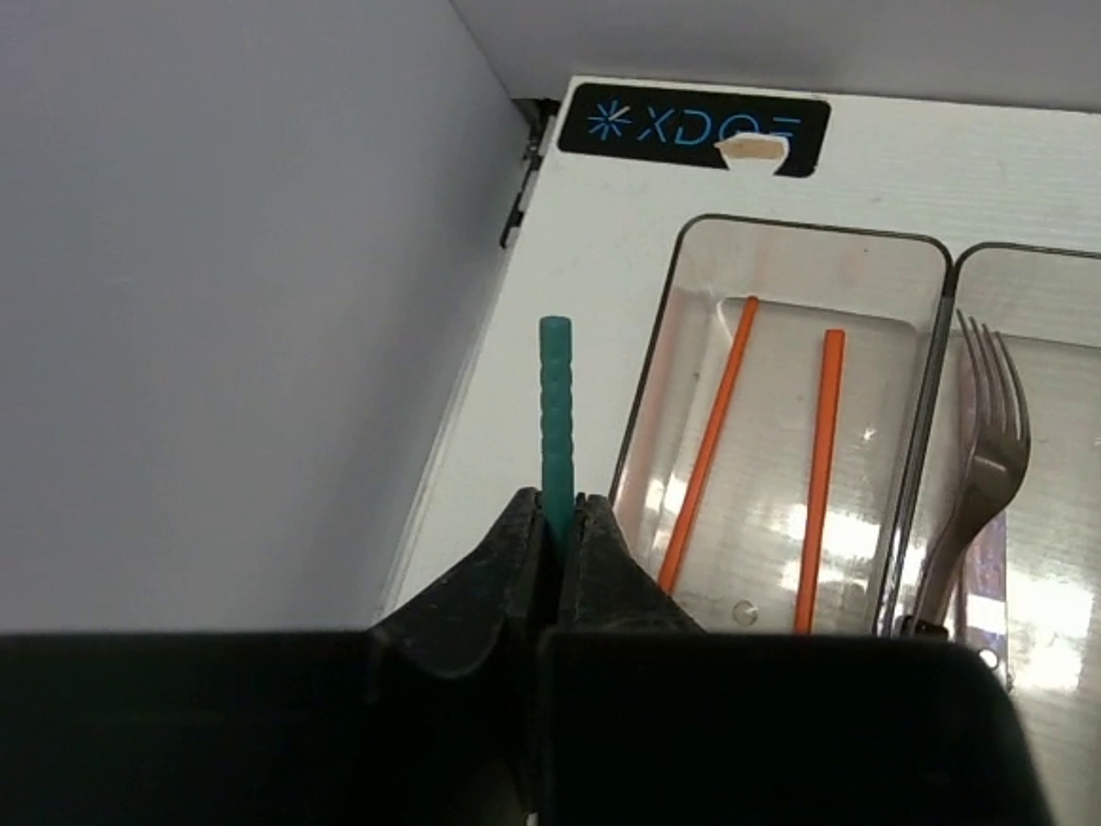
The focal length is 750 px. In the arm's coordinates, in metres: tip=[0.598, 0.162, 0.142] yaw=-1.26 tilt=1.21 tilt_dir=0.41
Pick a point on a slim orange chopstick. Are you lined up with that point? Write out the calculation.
Slim orange chopstick: at (685, 523)
Going straight down, the gripper lands at: (665, 579)
Gap right in the picture ≈ 0.008 m
Gap up in the picture ≈ 0.019 m
Picture right, in the arm's axes = (cos(yaw), sin(yaw)) = (cos(-1.26), sin(-1.26)) = (0.306, -0.952)
Picture up, in the arm's axes = (-sin(yaw), cos(yaw)) = (0.952, 0.306)
Move = gap right × picture right + gap up × picture up = 0.008 × (0.306, -0.952) + 0.019 × (0.952, 0.306) = (0.021, -0.002) m
New position = tip + move = (0.598, 0.162) + (0.021, -0.002) = (0.619, 0.160) m
Length of the move = √(0.021² + (-0.002)²) = 0.021 m
Lined up (within 0.02 m)? 0.021 ≥ 0.02, so no
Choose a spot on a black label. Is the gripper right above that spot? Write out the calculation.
Black label: at (620, 122)
Going straight down, the gripper lands at: (665, 579)
Gap right in the picture ≈ -0.012 m
Gap up in the picture ≈ 0.191 m
Picture right, in the arm's axes = (cos(yaw), sin(yaw)) = (cos(-1.26), sin(-1.26)) = (0.306, -0.952)
Picture up, in the arm's axes = (-sin(yaw), cos(yaw)) = (0.952, 0.306)
Move = gap right × picture right + gap up × picture up = -0.012 × (0.306, -0.952) + 0.191 × (0.952, 0.306) = (0.178, 0.070) m
New position = tip + move = (0.598, 0.162) + (0.178, 0.070) = (0.776, 0.232) m
Length of the move = √(0.178² + 0.070²) = 0.191 m
Lined up (within 0.02 m)? 0.191 ≥ 0.02, so no
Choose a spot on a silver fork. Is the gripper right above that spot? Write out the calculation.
Silver fork: at (995, 468)
Going straight down, the gripper lands at: (665, 579)
Gap right in the picture ≈ 0.107 m
Gap up in the picture ≈ 0.029 m
Picture right, in the arm's axes = (cos(yaw), sin(yaw)) = (cos(-1.26), sin(-1.26)) = (0.306, -0.952)
Picture up, in the arm's axes = (-sin(yaw), cos(yaw)) = (0.952, 0.306)
Move = gap right × picture right + gap up × picture up = 0.107 × (0.306, -0.952) + 0.029 × (0.952, 0.306) = (0.060, -0.093) m
New position = tip + move = (0.598, 0.162) + (0.060, -0.093) = (0.658, 0.069) m
Length of the move = √(0.060² + (-0.093)²) = 0.111 m
Lined up (within 0.02 m)? 0.111 ≥ 0.02, so no
